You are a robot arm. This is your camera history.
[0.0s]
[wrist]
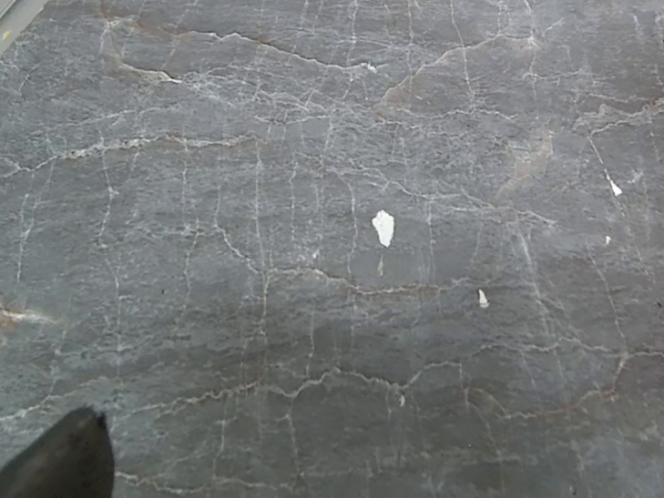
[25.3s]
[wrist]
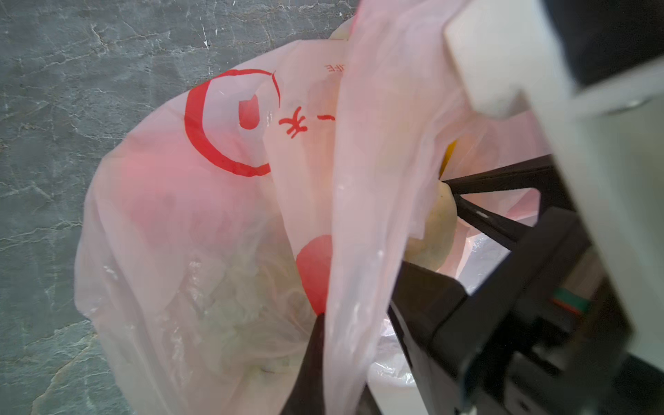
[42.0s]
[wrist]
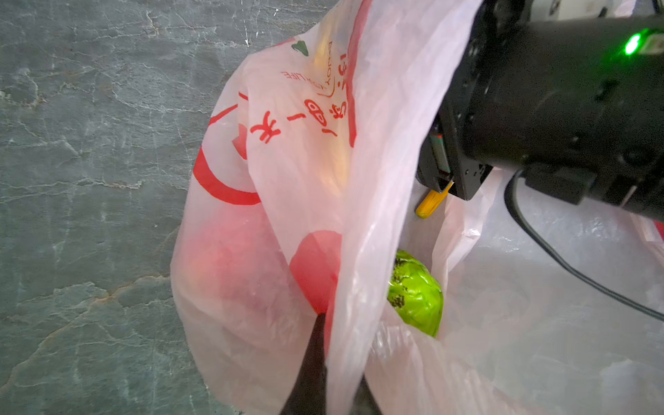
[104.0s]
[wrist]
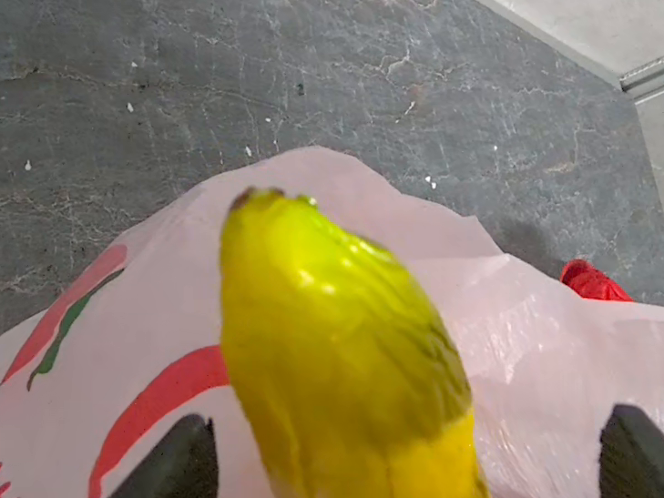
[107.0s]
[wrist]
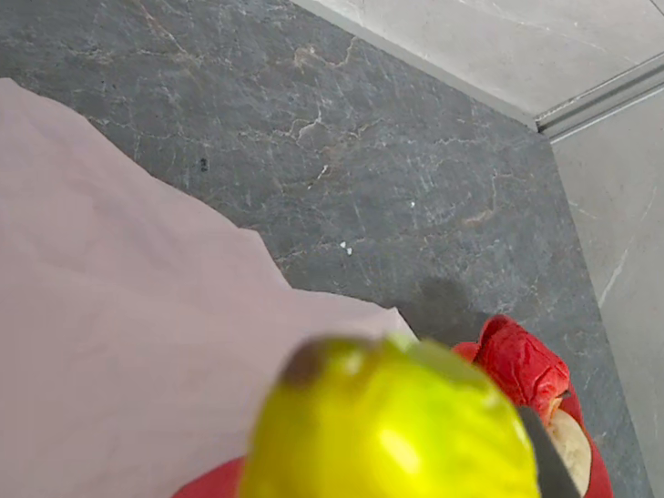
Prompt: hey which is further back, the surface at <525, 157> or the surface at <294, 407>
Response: The surface at <525, 157> is the more distant one.

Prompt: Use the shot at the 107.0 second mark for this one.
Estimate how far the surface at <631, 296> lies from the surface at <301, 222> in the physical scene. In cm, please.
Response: Around 57.5cm, point to point.

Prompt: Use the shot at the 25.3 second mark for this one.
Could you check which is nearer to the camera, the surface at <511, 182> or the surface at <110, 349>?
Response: The surface at <511, 182> is the nearer one.

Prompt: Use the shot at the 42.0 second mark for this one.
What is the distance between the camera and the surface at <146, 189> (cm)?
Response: Close to 16.0cm.

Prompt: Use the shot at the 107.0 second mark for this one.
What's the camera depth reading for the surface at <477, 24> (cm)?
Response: About 65.2cm.

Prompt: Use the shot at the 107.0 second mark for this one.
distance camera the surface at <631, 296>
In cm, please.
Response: Its depth is about 83.2cm.

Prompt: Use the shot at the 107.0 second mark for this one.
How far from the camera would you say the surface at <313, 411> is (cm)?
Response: Roughly 6.7cm from the viewpoint.

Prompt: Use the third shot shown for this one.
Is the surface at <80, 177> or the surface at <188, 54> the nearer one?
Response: The surface at <80, 177>, I think.

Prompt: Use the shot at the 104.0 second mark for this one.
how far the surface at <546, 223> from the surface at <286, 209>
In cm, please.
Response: Close to 55.4cm.

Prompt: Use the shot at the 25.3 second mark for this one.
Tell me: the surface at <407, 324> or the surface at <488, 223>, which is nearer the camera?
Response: the surface at <407, 324>

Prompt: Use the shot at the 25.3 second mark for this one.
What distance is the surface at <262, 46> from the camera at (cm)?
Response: Estimated at 19.2cm.

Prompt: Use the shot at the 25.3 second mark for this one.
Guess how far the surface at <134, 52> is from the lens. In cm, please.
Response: The surface at <134, 52> sits about 17.3cm away.

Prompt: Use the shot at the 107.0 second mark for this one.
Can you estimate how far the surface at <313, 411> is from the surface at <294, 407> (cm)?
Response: About 0.2cm apart.

